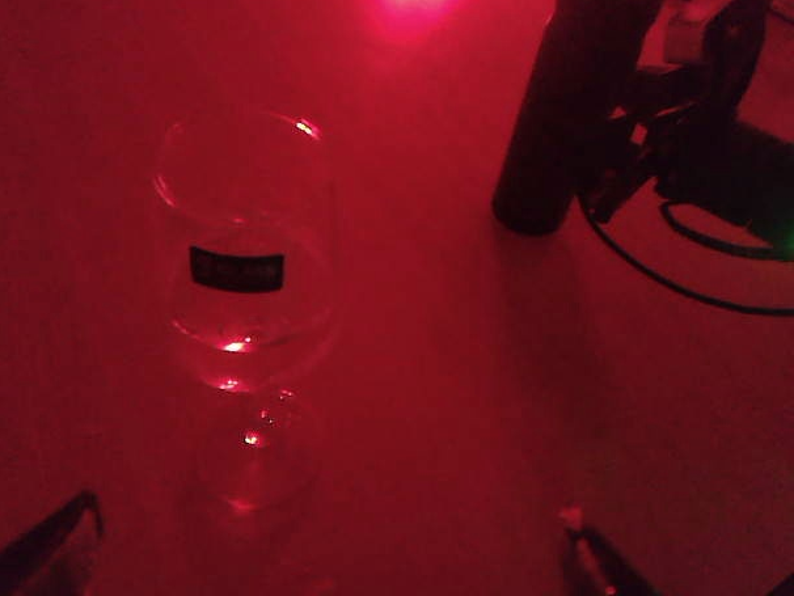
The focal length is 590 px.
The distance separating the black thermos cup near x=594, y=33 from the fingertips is 35.9 cm.
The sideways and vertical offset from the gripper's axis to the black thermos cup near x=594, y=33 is 13.4 cm right and 3.6 cm up.
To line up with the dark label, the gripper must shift left.
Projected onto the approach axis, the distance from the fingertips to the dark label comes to 9.9 cm.
